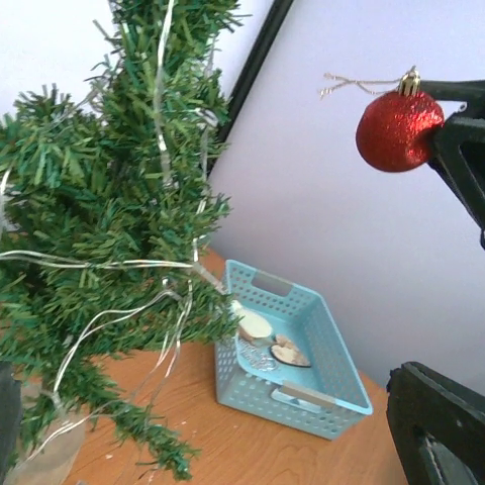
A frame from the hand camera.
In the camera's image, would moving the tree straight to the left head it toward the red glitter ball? no
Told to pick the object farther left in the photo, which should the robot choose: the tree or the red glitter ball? the tree
